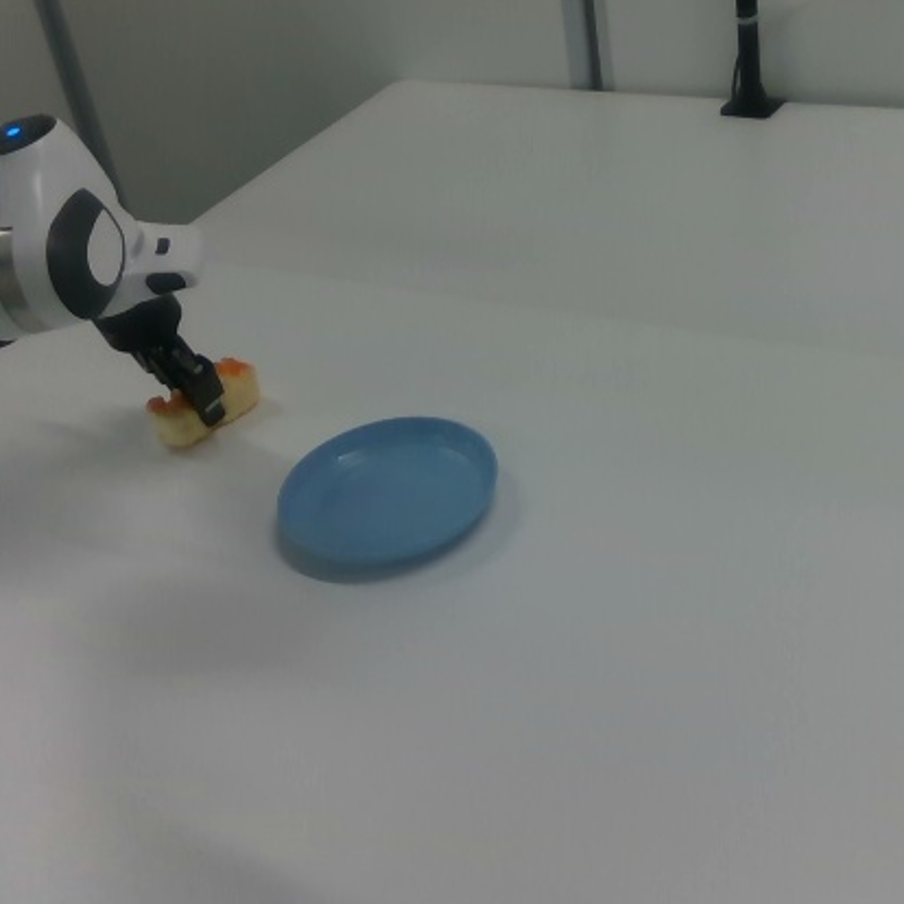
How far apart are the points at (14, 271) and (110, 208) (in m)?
0.126
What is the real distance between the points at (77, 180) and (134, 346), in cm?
18.5
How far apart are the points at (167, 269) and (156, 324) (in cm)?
7.5
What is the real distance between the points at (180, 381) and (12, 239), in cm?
26.8
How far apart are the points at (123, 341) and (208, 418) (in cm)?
13.5
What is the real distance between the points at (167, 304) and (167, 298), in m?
0.006
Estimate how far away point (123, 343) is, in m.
1.223
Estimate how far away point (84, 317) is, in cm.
107.6
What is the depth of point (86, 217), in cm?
107.3
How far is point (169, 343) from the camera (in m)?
1.239
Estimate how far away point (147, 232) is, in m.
1.195
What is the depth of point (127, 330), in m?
1.211
